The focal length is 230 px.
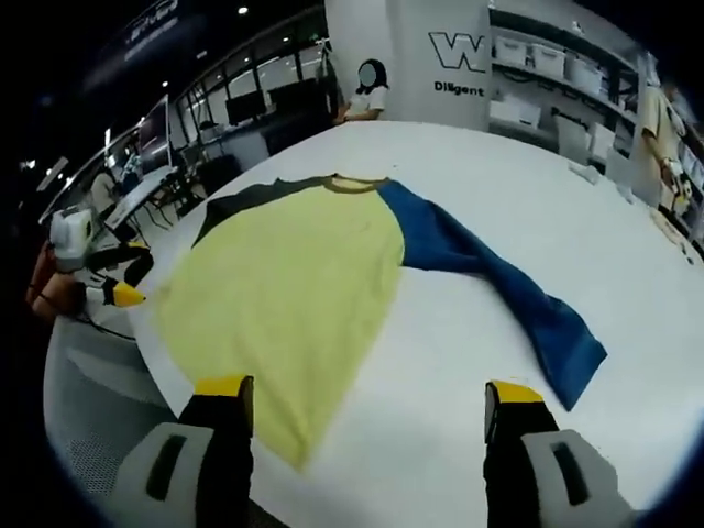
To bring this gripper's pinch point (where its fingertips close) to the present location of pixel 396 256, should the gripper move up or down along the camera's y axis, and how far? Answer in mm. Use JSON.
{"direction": "up", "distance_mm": 77}

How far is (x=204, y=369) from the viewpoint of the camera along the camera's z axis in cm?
19.4

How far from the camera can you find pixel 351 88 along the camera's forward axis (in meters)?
1.83

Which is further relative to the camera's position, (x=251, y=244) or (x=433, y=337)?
(x=251, y=244)

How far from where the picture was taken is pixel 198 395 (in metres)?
0.07

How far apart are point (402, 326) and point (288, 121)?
2.33 meters

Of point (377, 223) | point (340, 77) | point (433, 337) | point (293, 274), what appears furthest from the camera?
point (340, 77)

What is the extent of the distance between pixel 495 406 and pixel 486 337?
0.453 feet

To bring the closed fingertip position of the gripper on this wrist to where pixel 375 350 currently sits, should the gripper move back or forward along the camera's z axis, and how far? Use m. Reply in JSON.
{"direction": "forward", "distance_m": 0.076}

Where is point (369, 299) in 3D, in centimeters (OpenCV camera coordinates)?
(0.5, 2.5, 24.0)

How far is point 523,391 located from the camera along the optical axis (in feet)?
0.26

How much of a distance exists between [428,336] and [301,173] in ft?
1.61

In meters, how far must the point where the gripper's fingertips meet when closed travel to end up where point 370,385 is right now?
0.07

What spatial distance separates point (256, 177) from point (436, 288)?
57.5 centimetres

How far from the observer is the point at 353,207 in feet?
1.20

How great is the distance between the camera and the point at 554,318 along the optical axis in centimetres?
17.8

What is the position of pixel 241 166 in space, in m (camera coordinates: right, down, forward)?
(-1.298, -1.145, 2.006)

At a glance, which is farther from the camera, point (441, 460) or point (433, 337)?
point (433, 337)

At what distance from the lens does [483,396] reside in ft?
0.52

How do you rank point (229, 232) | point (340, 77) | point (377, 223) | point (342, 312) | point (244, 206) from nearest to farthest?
point (342, 312) → point (377, 223) → point (229, 232) → point (244, 206) → point (340, 77)

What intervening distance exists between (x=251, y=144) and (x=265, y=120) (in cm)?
50.1

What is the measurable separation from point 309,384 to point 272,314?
0.10 m

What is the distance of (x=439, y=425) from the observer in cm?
15.0

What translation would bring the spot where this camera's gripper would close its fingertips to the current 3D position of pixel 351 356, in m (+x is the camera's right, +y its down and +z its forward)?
(-0.023, 0.017, 0.071)

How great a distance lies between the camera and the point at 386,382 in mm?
182

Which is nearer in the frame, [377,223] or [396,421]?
[396,421]

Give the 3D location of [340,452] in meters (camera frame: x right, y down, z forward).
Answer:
(-0.019, 0.138, 0.142)
